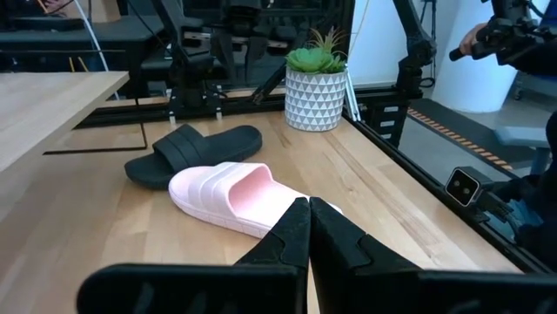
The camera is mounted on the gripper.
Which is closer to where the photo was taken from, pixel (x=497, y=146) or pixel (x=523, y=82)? pixel (x=497, y=146)
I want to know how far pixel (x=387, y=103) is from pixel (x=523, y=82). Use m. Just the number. 3.117
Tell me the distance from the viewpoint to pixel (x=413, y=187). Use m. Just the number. 0.453
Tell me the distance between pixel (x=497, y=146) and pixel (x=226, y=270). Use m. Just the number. 2.636
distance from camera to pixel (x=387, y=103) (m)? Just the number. 0.784
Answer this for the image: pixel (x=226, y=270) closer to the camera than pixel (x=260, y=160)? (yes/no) Yes.
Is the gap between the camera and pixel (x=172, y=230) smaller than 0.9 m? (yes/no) Yes.
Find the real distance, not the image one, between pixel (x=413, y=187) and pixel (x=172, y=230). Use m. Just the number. 0.368
